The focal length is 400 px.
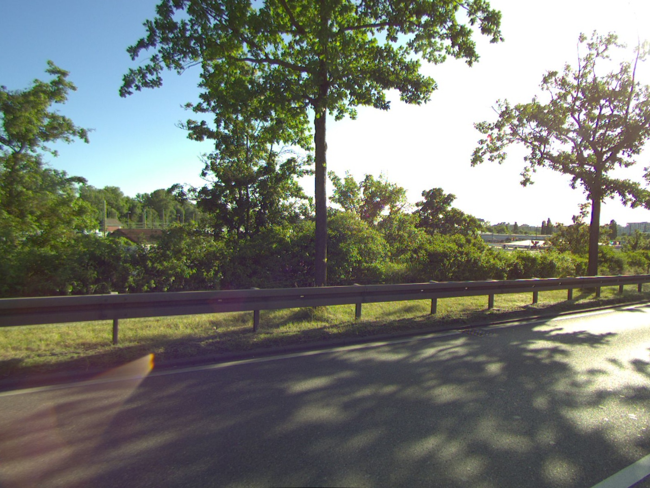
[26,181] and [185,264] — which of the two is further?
[26,181]

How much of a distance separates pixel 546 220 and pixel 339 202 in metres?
22.0

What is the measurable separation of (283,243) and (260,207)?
2364mm

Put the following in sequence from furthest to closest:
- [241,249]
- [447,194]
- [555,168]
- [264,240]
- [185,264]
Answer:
[447,194], [555,168], [264,240], [241,249], [185,264]

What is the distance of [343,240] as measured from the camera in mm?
12134

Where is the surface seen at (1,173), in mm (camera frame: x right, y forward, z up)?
(-11090, 13512, 2312)

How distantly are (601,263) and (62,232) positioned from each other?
27.9 meters

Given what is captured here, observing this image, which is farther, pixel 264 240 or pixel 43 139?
pixel 43 139

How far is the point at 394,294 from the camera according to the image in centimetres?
735

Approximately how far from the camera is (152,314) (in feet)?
16.6

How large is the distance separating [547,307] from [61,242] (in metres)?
16.3

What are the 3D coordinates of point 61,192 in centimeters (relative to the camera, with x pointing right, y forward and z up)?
(-970, 1456, 183)

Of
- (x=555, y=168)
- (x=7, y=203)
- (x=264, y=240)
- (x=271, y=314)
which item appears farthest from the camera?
(x=555, y=168)

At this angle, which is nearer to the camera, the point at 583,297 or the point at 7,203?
the point at 583,297

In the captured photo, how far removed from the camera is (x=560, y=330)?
7644 mm

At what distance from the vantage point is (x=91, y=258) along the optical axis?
870 cm

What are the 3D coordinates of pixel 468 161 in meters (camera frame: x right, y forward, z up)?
(5.70, 16.10, 3.16)

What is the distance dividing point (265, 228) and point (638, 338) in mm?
9516

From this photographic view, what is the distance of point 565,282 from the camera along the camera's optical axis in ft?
35.8

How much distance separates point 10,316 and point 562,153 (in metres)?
15.3

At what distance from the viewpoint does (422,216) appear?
2375 centimetres

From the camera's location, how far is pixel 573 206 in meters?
31.1

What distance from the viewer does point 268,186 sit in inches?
501
